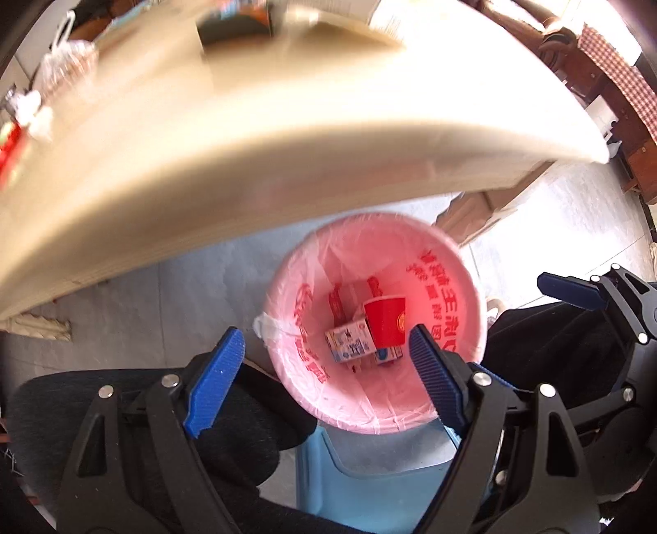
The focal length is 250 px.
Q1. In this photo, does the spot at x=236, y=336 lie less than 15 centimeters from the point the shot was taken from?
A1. yes

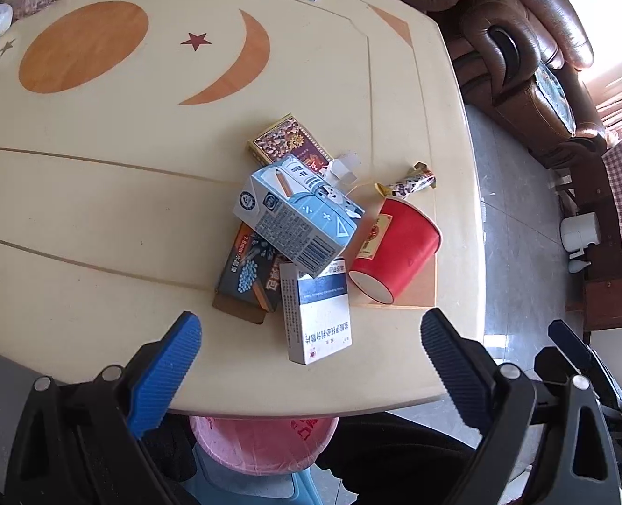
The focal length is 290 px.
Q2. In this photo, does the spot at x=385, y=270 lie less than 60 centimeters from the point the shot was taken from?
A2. yes

